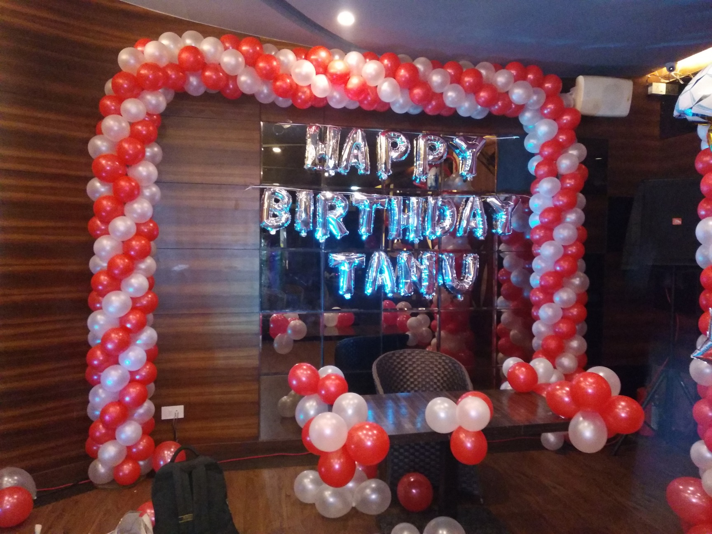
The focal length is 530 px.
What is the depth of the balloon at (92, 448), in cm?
344.0
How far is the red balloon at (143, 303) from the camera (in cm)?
341.0
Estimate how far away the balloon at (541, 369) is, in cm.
313.7
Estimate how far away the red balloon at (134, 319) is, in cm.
331.0
